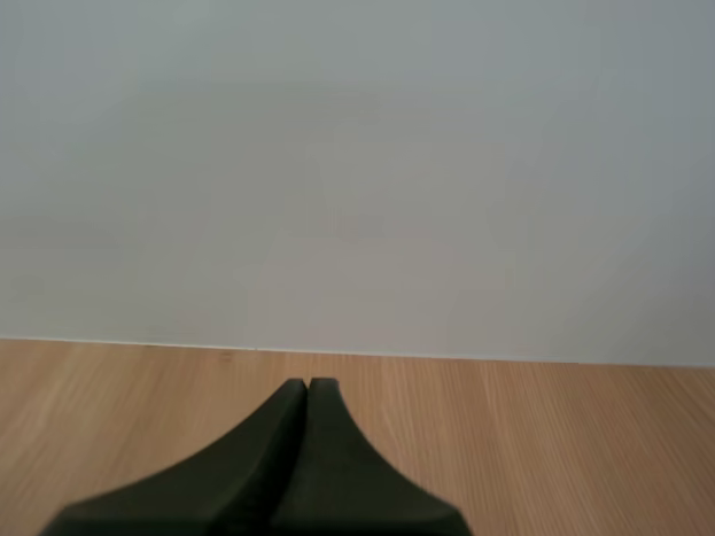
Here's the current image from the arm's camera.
Please identify which of pixel <39, 341> and the bench at <565, 456> is nearest the camera.

the bench at <565, 456>

Please identify which of pixel <538, 53> and pixel <140, 247> is nearest the camera.

pixel <538, 53>

Please identify which of pixel <526, 268> and pixel <640, 78> is nearest the camera.

pixel <640, 78>

how far away is pixel <701, 220> from the camera in this shot

0.301 m

what is distance of pixel <336, 212> to the camera

0.303 m

